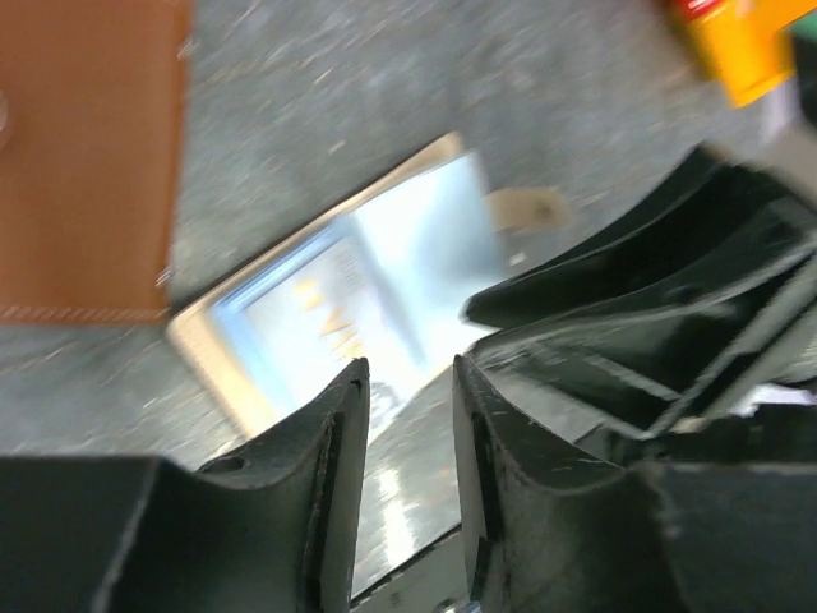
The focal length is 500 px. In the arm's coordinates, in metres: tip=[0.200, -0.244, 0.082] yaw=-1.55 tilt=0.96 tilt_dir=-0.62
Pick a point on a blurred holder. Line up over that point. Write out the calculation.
Blurred holder: at (345, 287)
Going straight down, the gripper lands at: (299, 338)
Offset right in the picture ≈ 0.021 m
Offset up in the picture ≈ 0.019 m
Picture right, in the arm's axes = (cos(yaw), sin(yaw)) = (cos(-1.55), sin(-1.55)) = (0.021, -1.000)
Picture up, in the arm's axes = (-sin(yaw), cos(yaw)) = (1.000, 0.021)
Move = offset right · picture right + offset up · picture up = 0.021 · (0.021, -1.000) + 0.019 · (1.000, 0.021) = (0.019, -0.021) m
Goal = tip + move = (0.200, -0.244) + (0.019, -0.021) = (0.219, -0.265) m
Length of the move = √(0.019² + (-0.021)²) = 0.028 m
Lined up before the move (within 0.02 m)? 0.028 ≥ 0.02, so no
